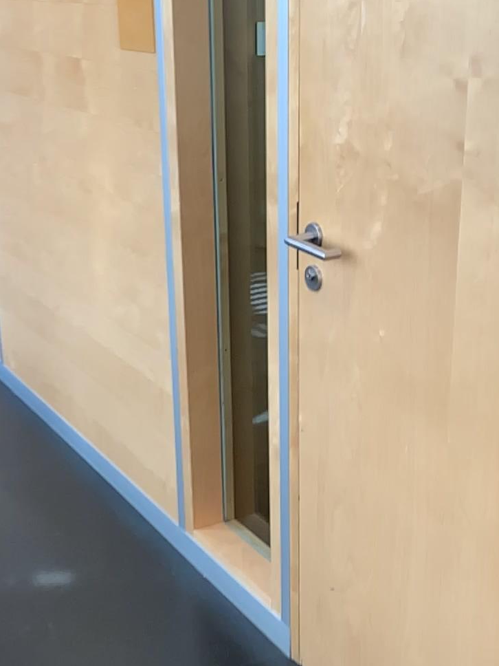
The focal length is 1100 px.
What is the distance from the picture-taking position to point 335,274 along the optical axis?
2.15 metres

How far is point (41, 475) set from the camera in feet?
11.6

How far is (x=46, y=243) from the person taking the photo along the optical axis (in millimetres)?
3574

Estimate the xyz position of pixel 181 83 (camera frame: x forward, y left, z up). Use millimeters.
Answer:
(2651, 165, 594)

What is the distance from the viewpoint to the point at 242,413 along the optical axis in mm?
3065

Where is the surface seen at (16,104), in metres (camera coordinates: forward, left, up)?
(3.61, 0.77, 0.75)

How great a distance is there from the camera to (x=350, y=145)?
6.69ft

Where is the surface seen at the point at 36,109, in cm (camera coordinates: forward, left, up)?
(345, 67, 70)

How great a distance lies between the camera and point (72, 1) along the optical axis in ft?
10.0

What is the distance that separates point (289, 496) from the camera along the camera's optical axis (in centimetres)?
244

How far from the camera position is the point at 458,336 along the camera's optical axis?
1.87 metres

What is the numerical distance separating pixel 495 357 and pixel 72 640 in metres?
1.38

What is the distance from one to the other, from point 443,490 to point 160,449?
1.28m

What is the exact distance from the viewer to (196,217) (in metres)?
2.74
